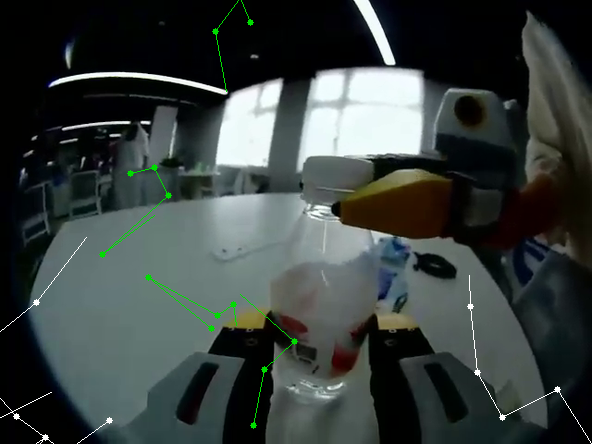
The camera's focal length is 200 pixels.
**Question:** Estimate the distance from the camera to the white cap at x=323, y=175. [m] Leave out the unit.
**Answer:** 0.077

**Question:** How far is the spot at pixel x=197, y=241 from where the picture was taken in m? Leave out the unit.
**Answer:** 0.381

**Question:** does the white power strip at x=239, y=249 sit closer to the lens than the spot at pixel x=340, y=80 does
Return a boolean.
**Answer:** true

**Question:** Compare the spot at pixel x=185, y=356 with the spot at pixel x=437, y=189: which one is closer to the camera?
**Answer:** spot at pixel x=437, y=189

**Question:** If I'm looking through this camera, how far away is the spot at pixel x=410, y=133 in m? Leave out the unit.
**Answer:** 2.084

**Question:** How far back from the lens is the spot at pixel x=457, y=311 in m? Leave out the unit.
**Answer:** 0.252

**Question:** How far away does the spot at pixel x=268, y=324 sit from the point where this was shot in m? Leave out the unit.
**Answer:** 0.093

